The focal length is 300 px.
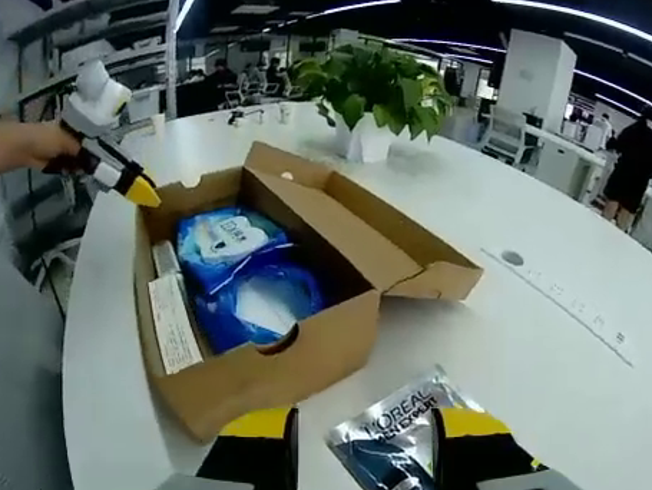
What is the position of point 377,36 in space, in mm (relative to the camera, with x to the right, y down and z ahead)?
(988, -4823, 5655)

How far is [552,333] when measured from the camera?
26.8cm

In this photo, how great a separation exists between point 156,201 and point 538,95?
566.8cm

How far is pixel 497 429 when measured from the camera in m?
0.071

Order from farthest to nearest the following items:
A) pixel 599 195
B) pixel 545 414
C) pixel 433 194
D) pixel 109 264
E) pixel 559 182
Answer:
pixel 559 182, pixel 599 195, pixel 433 194, pixel 109 264, pixel 545 414

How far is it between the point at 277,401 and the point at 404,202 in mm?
423

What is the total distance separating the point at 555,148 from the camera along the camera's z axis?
2199 millimetres

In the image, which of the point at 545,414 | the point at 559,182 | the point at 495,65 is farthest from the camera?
the point at 495,65

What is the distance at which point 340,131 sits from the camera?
0.717 meters

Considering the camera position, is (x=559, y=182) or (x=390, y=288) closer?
(x=390, y=288)

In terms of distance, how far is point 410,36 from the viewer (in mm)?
5194

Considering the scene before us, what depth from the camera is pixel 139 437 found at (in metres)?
0.172

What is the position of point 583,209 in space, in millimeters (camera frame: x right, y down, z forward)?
(738, -128, 639)

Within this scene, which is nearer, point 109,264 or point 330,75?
point 109,264

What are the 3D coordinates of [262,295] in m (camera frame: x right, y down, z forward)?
(-0.054, 0.042, 0.253)

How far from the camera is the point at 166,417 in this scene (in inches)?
7.55

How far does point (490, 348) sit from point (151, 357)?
295 mm

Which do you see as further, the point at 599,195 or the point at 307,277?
the point at 599,195

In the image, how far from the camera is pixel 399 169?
68.5 cm

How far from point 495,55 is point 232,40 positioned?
5.302 meters

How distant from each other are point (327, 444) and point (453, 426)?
14.1 centimetres

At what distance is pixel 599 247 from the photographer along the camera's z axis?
0.459 meters

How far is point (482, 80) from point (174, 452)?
6574 mm
